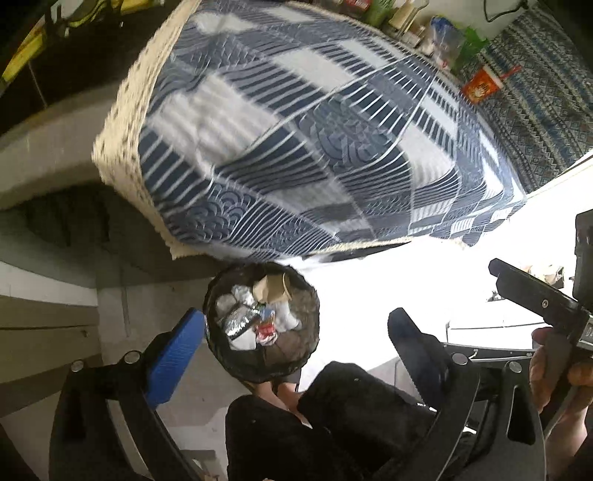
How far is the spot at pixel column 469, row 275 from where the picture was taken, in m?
approximately 1.438m
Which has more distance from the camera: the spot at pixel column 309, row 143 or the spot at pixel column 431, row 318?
the spot at pixel column 431, row 318
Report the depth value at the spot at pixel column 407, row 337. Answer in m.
approximately 0.090m
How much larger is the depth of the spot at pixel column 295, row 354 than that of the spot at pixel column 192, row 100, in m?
approximately 0.338m
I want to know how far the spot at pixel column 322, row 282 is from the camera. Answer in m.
approximately 1.094m
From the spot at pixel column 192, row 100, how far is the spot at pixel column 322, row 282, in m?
approximately 1.027m
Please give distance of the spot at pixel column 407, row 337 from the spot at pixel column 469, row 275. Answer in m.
approximately 1.893m
